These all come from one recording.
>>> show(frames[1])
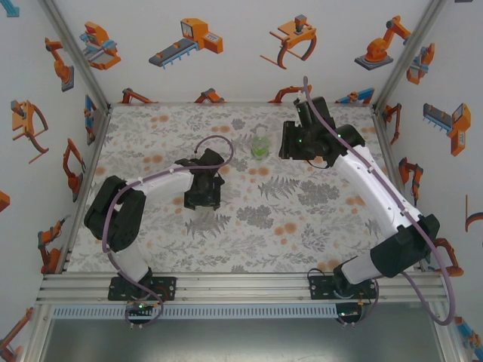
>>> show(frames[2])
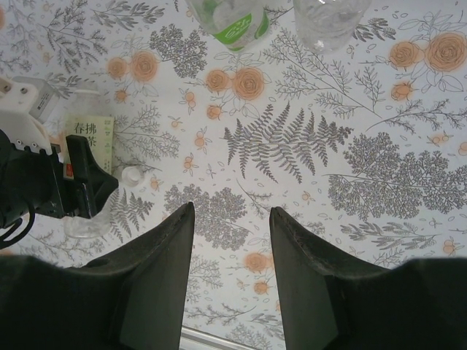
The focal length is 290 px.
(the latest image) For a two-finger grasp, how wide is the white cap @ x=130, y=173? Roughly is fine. About 34 mm.
